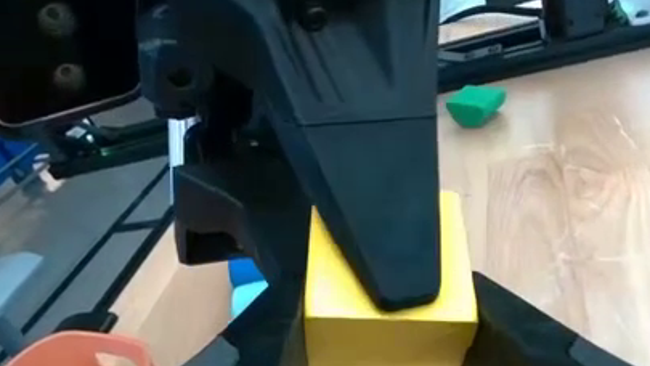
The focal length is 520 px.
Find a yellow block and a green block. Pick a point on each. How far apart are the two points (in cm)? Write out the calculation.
Yellow block: at (379, 350), depth ≈ 9.2 cm
Green block: at (475, 103), depth ≈ 40.2 cm
Difference across the image ≈ 14.2 cm
Depth difference = 40.2 - 9.2 = 31.0 cm
Total distance = sqrt(difference across the image^2 + depth difference^2) = sqrt(14.2^2 + 31.0^2) = 34.1 cm
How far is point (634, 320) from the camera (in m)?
0.231
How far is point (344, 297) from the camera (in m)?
0.087
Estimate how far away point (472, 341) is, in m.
0.091
